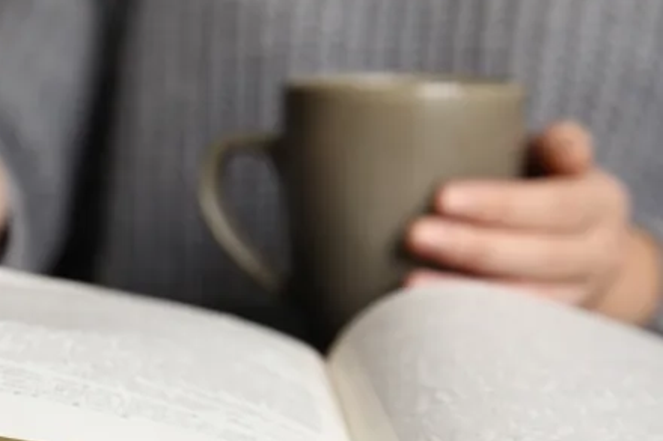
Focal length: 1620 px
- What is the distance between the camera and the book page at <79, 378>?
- About 409 millimetres.
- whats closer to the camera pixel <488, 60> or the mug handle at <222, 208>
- The mug handle at <222, 208>.
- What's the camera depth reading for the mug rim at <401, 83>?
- About 536 millimetres.
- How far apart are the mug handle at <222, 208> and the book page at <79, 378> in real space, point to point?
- About 189 millimetres.
